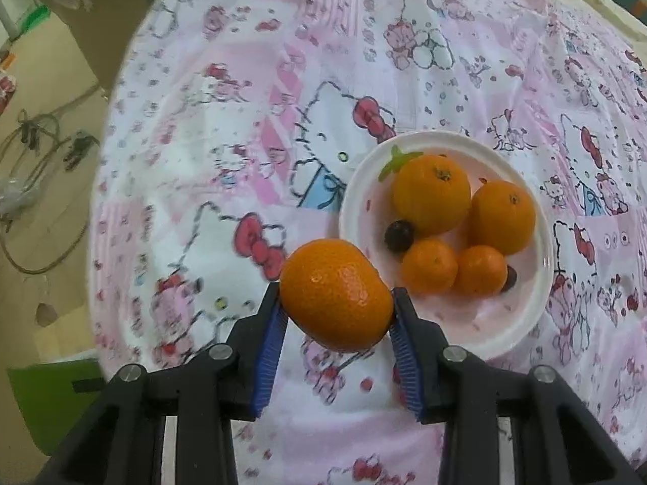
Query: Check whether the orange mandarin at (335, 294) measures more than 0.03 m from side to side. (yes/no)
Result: yes
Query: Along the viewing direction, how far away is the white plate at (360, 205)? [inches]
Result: Estimated at 9.3 in.
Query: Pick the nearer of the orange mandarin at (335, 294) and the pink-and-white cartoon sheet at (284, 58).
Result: That would be the orange mandarin.
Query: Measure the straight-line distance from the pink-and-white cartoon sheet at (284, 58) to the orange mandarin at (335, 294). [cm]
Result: Straight line: 25.4 cm.
